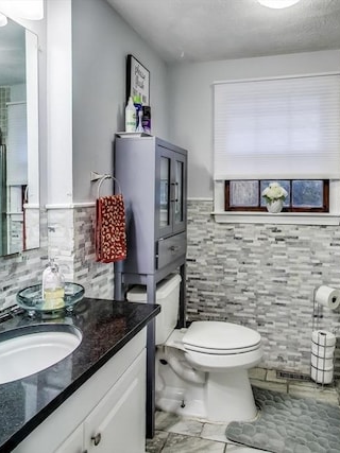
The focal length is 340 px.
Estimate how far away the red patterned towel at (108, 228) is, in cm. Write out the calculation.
Opposite edges: (109, 195), (111, 262)
Physical span: about 34.6 cm
Apparent span = sqrt((111 - 109)^2 + (262 - 195)^2) = 67 px
Distance = focal length * physical span / apparent span = 340 * 34.6 / 67 = 175.6 cm
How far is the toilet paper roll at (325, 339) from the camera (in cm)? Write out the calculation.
Opposite edges: (311, 336), (336, 340)
Physical span: about 17.5 cm
Apparent span = sqrt((336 - 311)^2 + (340 - 336)^2) = 25 px
Distance = focal length * physical span / apparent span = 340 * 17.5 / 25 = 238.0 cm
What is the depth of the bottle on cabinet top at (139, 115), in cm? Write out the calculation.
Opposite edges: (136, 95), (140, 132)
Physical span: about 22.4 cm
Apparent span = sqrt((140 - 136)^2 + (132 - 95)^2) = 37 px
Distance = focal length * physical span / apparent span = 340 * 22.4 / 37 = 205.8 cm
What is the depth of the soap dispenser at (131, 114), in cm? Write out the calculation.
Opposite edges: (130, 96), (130, 132)
Physical span: about 21.3 cm
Apparent span = 132 - 96 = 36 px
Distance = focal length * physical span / apparent span = 340 * 21.3 / 36 = 201.2 cm
